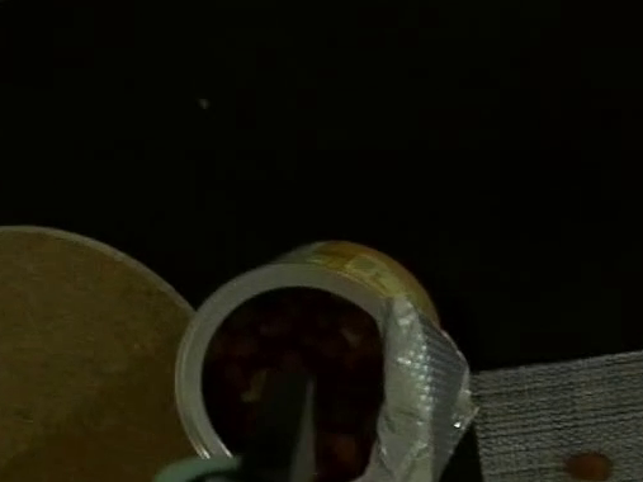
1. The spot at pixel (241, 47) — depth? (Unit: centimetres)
Roughly 35.8 centimetres from the viewpoint.
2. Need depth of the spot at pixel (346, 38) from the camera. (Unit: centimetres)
I'd estimate 34.9 centimetres.
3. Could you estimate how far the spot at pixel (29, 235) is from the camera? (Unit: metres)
Somewhere near 0.380 metres.
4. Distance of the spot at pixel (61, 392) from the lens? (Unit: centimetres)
Estimated at 38.7 centimetres.
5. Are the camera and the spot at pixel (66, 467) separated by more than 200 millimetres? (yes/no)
Yes
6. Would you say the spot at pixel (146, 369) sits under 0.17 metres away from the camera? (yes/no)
No
